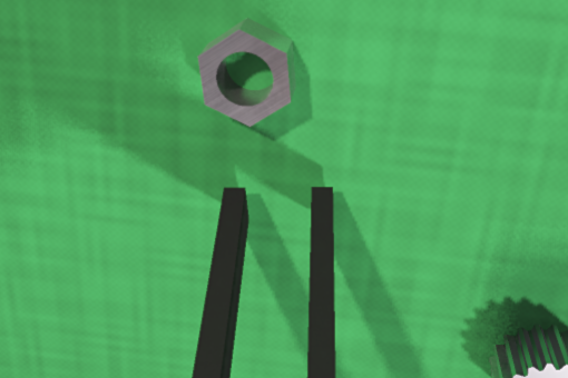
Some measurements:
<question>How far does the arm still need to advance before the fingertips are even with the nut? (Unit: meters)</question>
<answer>0.006m</answer>
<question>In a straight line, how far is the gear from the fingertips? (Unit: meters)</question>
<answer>0.064m</answer>
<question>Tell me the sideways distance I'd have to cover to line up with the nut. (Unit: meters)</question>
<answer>0.008m to the left</answer>
